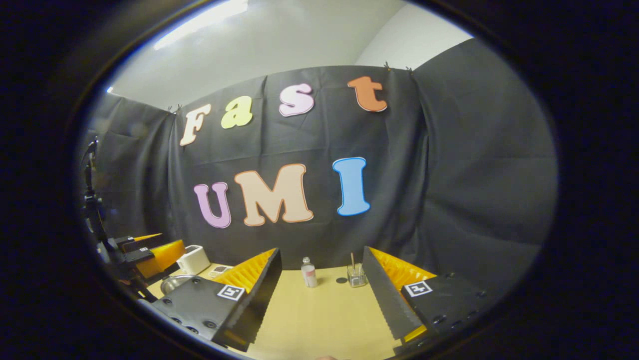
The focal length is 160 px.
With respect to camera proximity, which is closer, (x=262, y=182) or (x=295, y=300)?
(x=295, y=300)

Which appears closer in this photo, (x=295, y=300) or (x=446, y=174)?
(x=295, y=300)

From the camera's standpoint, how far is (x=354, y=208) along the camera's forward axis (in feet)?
2.51

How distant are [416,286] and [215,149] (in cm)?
102.7

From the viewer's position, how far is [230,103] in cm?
76.7

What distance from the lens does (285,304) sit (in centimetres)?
47.8

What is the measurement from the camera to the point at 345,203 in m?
0.76

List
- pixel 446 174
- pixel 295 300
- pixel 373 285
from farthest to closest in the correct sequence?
1. pixel 446 174
2. pixel 295 300
3. pixel 373 285

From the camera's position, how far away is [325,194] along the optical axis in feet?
2.50

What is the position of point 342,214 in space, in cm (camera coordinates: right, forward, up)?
(11.1, 76.6, -16.7)

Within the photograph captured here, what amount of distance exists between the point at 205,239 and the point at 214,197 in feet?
1.17

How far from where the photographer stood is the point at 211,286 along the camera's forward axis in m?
0.06

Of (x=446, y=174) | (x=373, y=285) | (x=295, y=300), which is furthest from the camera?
(x=446, y=174)

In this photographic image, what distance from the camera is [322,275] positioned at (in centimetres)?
71.9

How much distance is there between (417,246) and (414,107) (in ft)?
3.04

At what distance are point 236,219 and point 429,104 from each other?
1290mm

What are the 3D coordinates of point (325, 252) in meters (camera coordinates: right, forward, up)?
(0.030, 0.787, -0.416)

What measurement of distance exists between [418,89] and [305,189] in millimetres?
953

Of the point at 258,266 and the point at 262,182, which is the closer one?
the point at 258,266

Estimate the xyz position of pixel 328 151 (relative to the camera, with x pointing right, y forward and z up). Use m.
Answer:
(0.039, 0.748, 0.175)

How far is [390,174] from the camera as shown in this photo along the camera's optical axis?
748mm

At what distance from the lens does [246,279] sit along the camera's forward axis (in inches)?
3.49

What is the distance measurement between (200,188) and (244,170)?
367 mm
